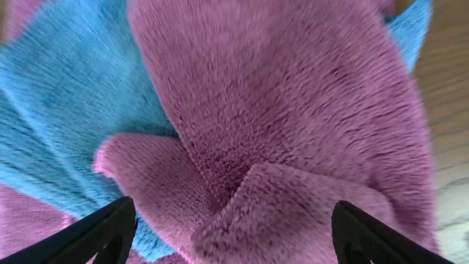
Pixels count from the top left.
(1) Which is in closer range of the fingertips, the crumpled purple cloth seen at column 294, row 125 or the blue cloth seen at column 66, row 110?
Solution: The crumpled purple cloth
